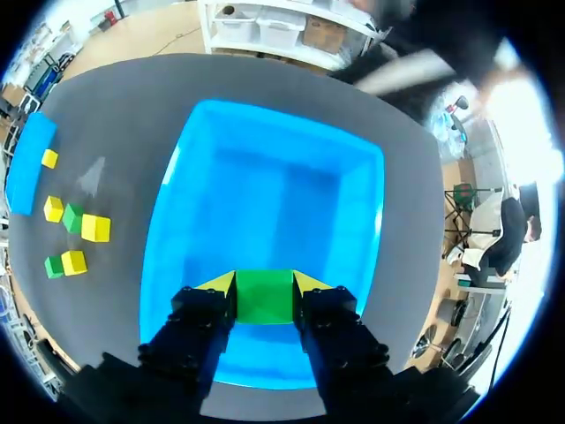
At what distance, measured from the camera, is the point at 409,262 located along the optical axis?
0.687 ft

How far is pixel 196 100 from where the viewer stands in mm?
209

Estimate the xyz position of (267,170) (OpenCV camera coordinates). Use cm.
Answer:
(-0.5, -3.8, 20.0)

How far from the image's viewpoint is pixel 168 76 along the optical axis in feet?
0.70

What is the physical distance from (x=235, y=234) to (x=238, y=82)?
0.21m

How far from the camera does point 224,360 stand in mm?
160

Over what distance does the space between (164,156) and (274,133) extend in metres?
0.14

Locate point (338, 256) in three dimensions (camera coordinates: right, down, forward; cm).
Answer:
(6.6, 5.0, 17.3)

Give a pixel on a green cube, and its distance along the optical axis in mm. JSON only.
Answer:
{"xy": [266, 301], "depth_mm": 96}

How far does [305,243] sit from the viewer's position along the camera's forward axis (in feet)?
0.63

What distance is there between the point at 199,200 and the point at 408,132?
0.34 meters

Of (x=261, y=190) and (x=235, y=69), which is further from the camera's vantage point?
(x=235, y=69)

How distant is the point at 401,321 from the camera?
194 mm

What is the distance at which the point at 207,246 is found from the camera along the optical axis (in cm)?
18.1

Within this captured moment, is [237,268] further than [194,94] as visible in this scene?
No

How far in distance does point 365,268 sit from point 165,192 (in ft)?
0.53

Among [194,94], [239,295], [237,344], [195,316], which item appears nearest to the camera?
[195,316]

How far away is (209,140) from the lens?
6.88 inches
